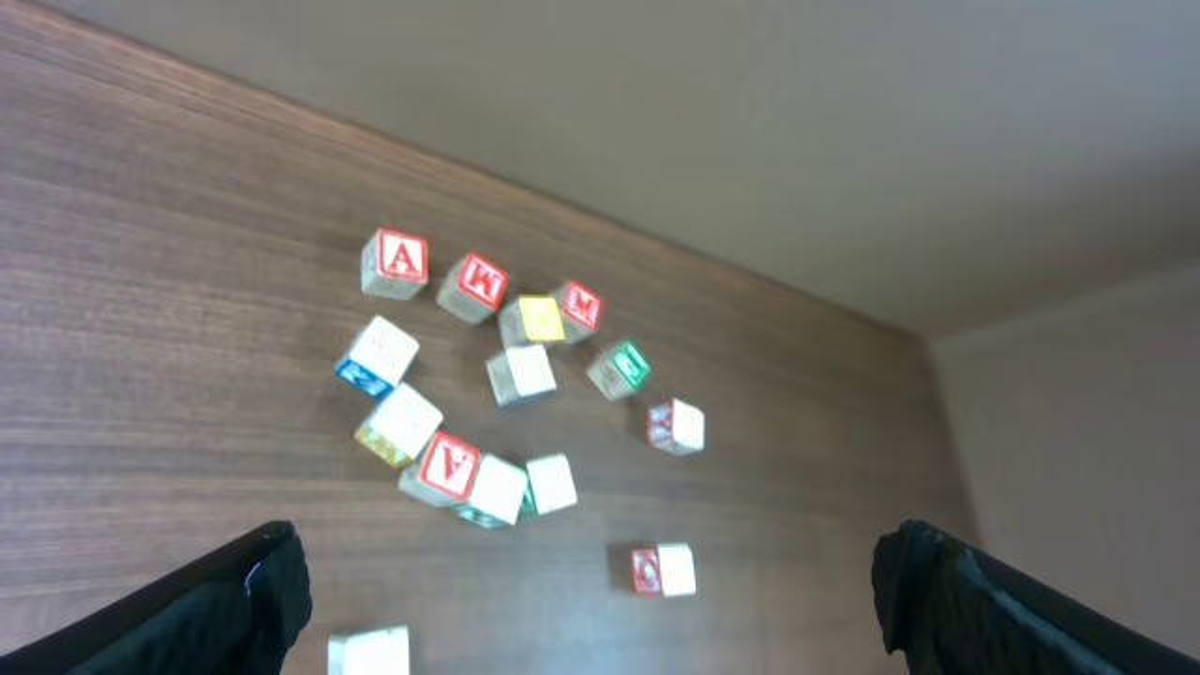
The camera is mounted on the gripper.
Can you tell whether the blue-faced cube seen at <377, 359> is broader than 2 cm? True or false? true
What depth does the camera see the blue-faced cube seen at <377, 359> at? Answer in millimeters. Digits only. 328
